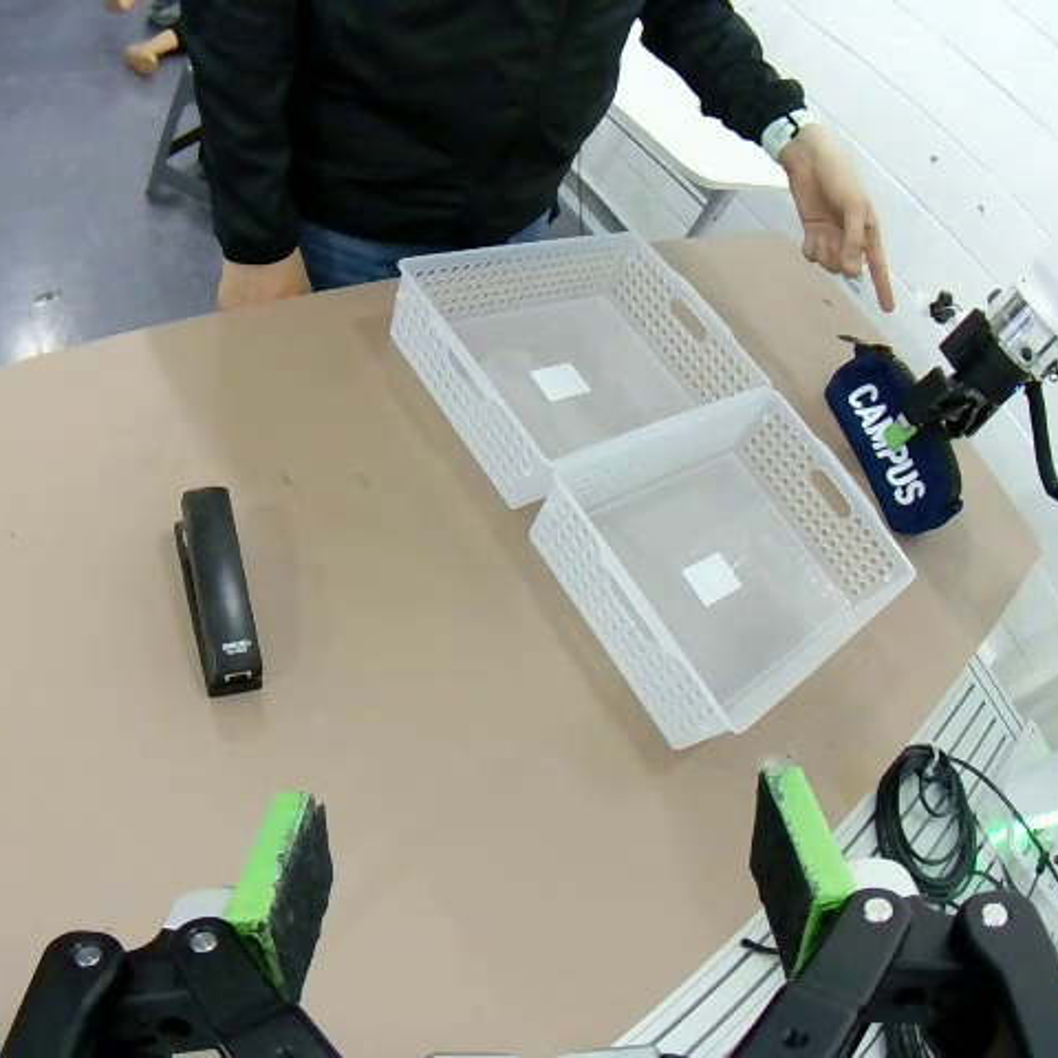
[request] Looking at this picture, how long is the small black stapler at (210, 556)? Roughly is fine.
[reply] 12 centimetres
